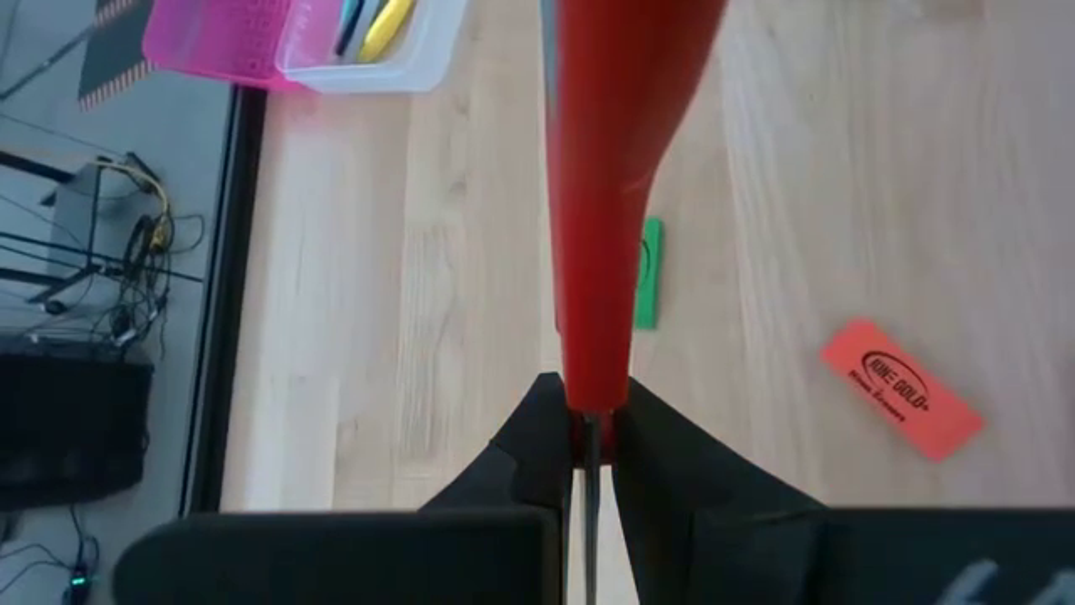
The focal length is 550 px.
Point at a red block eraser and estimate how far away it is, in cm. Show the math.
Location: (934, 419)
Edges: (880, 413), (921, 367)
Apparent span = √((921 - 880)² + (413 - 367)²) = 62 px
Real span ≈ 2.1 cm
Depth = focal length × real span / apparent span = 550 × 2.1 / 62 = 18.6 cm
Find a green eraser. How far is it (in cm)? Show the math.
Location: (650, 305)
Edges: (644, 329), (654, 217)
Apparent span = √((654 - 644)² + (329 - 217)²) = 112 px
Real span ≈ 4.9 cm
Depth = focal length × real span / apparent span = 550 × 4.9 / 112 = 24.1 cm
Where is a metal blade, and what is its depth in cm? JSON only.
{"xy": [592, 420], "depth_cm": 8.5}
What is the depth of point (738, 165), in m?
0.230
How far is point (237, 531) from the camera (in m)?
0.035
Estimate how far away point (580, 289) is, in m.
0.064
